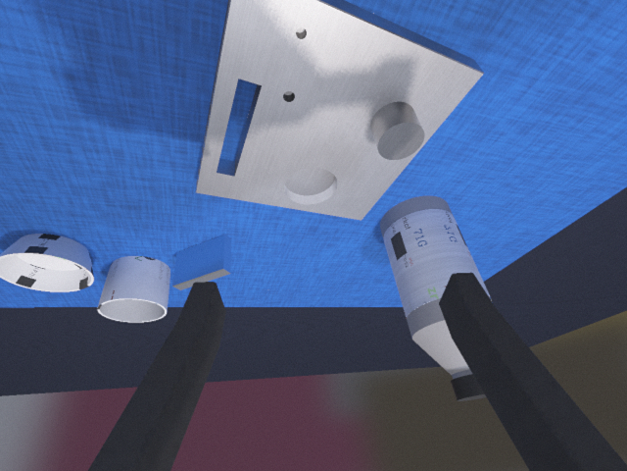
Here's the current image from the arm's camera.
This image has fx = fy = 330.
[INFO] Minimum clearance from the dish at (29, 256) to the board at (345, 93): 5 in
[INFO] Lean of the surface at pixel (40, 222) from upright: 90 degrees
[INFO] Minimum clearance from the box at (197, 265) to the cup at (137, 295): 1 in
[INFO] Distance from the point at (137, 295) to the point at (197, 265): 2 in
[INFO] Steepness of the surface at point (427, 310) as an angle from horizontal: 90 degrees
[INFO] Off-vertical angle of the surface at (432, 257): 0 degrees
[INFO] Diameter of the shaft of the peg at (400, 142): 1 in
